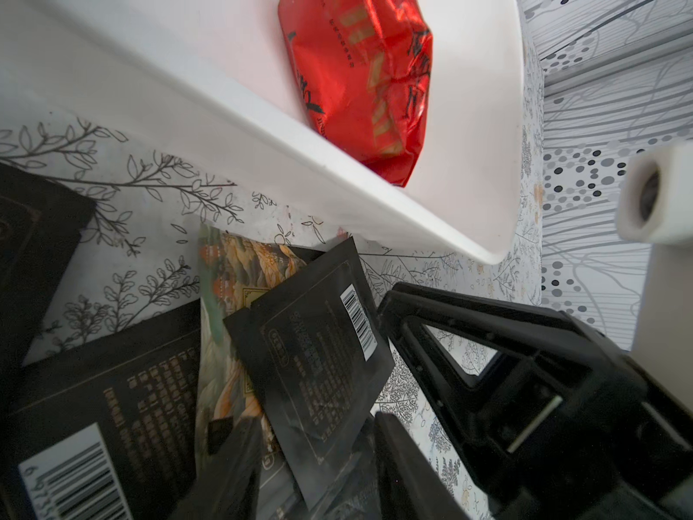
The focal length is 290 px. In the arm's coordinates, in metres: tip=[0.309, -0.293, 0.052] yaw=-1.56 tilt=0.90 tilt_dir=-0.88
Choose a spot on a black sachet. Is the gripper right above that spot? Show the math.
Black sachet: pixel (316, 359)
Going straight down, the gripper lands at: (273, 406)
Offset right in the picture ≈ 0.023 m
Offset up in the picture ≈ 0.013 m
Picture right, in the arm's axes = (cos(yaw), sin(yaw)) = (cos(-1.56), sin(-1.56)) = (0.011, -1.000)
Picture up, in the arm's axes = (-sin(yaw), cos(yaw)) = (1.000, 0.011)
Move = offset right * picture right + offset up * picture up = 0.023 * (0.011, -1.000) + 0.013 * (1.000, 0.011) = (0.013, -0.023) m
Goal = tip + move = (0.309, -0.293) + (0.013, -0.023) = (0.322, -0.316) m
Distance to move = sqrt(0.013^2 + (-0.023)^2) = 0.026 m
Lined up (within 0.02 m)? 0.026 >= 0.02, so no
